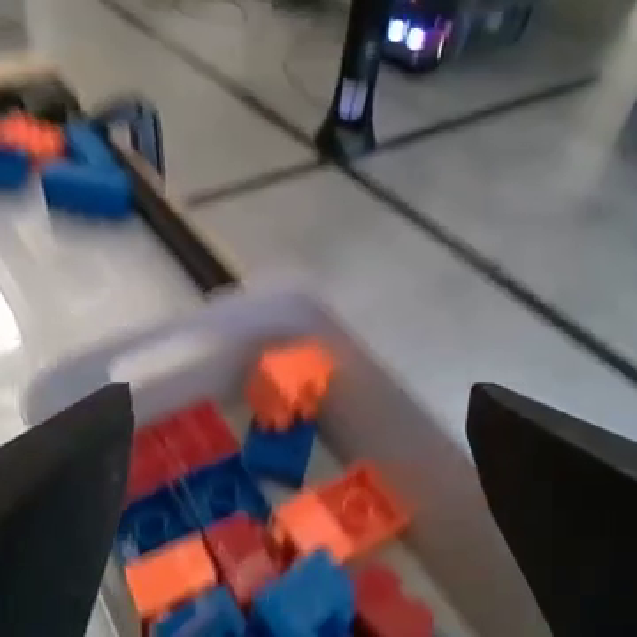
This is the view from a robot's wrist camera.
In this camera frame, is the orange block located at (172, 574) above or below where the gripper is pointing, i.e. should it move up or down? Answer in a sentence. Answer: In my own camera frame, to point at the orange block located at (172, 574) I have to go down.
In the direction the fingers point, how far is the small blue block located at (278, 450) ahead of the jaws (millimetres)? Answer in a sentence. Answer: The along-axis distance from the fingertips to the small blue block located at (278, 450) works out to 136 mm.
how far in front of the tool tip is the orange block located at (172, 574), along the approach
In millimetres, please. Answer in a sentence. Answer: The along-axis distance from the fingertips to the orange block located at (172, 574) works out to 75 mm.
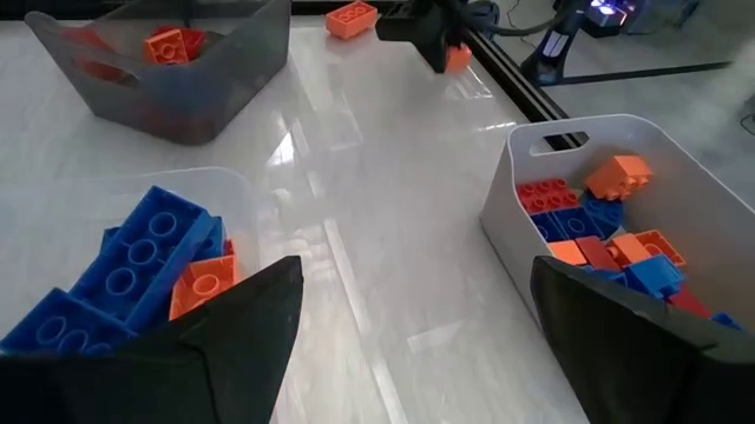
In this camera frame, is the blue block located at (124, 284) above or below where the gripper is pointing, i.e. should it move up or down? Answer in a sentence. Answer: In my own camera frame, to point at the blue block located at (124, 284) I have to go down.
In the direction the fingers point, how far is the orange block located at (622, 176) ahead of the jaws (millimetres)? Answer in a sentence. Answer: The along-axis distance from the fingertips to the orange block located at (622, 176) works out to 189 mm.
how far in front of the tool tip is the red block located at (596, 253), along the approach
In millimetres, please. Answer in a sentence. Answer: The along-axis distance from the fingertips to the red block located at (596, 253) works out to 147 mm.
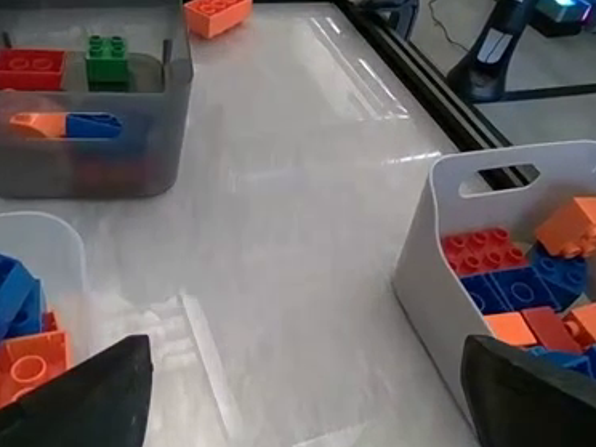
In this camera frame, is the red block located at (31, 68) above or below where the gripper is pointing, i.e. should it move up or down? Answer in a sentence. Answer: In my own camera frame, to point at the red block located at (31, 68) I have to go up.
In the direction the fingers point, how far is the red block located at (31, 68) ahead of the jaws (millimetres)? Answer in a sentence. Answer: The along-axis distance from the fingertips to the red block located at (31, 68) works out to 299 mm.
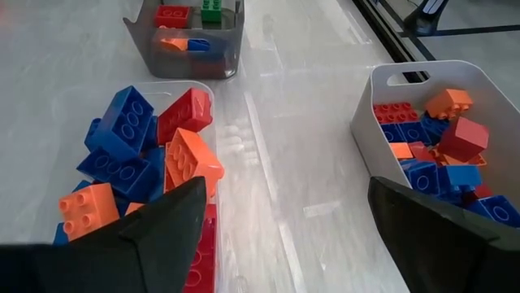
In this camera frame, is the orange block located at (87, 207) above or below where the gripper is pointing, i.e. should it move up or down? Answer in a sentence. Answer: In my own camera frame, to point at the orange block located at (87, 207) I have to go down.
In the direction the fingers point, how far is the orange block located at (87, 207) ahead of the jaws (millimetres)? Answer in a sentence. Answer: The along-axis distance from the fingertips to the orange block located at (87, 207) works out to 74 mm.
